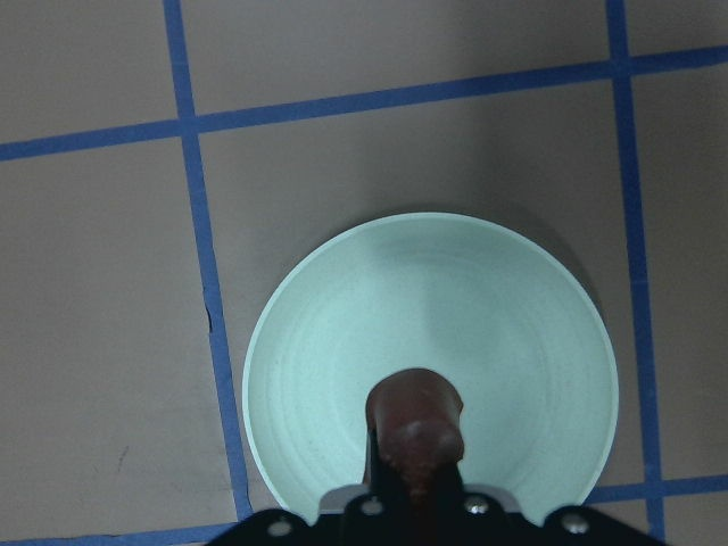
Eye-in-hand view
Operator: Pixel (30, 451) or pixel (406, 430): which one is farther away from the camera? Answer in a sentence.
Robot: My answer is pixel (30, 451).
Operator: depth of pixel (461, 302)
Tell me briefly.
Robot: Around 297 mm.
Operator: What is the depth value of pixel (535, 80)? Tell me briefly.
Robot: 287 mm from the camera.
